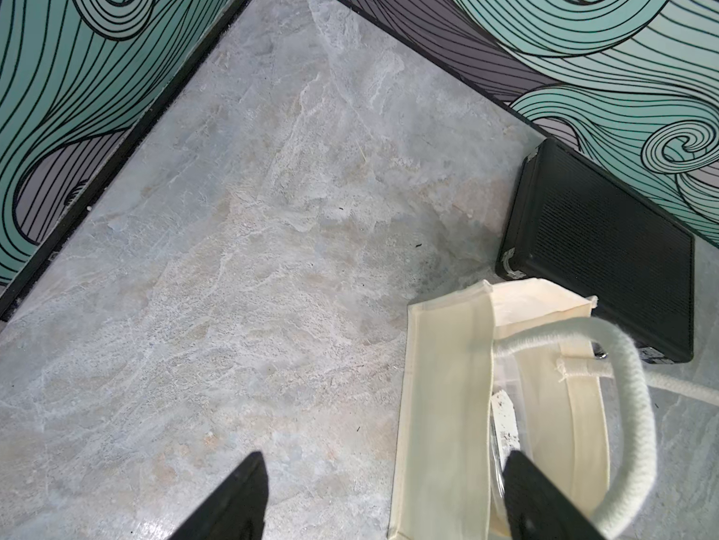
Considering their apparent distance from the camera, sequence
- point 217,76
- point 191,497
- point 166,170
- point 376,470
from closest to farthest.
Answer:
point 191,497, point 376,470, point 166,170, point 217,76

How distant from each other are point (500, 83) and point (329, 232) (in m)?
0.411

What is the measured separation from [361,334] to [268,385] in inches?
4.41

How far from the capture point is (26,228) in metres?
0.359

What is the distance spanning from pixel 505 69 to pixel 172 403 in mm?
643

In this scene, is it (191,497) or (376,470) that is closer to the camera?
(191,497)

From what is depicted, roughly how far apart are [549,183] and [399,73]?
27.7cm

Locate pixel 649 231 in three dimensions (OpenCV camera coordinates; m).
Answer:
(0.444, -0.055, 0.453)

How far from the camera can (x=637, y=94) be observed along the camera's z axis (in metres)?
0.477

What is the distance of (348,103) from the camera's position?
0.469 m

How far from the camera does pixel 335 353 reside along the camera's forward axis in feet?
1.204

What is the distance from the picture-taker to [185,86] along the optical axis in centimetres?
42.5

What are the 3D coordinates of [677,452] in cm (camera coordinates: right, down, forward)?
(46.7, 25.0, 42.3)

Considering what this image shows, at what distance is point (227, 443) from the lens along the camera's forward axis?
32.1cm

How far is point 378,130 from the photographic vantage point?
1.531 ft

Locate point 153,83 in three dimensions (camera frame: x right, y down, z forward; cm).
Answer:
(-25.1, -21.5, 42.3)

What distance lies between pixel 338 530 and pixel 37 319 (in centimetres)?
34.2

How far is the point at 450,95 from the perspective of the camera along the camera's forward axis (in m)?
0.517

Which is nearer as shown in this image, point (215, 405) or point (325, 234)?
point (215, 405)

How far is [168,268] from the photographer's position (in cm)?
35.6

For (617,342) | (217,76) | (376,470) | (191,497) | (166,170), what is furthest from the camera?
(217,76)

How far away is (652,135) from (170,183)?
0.736m

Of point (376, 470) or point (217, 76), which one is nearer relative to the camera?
point (376, 470)
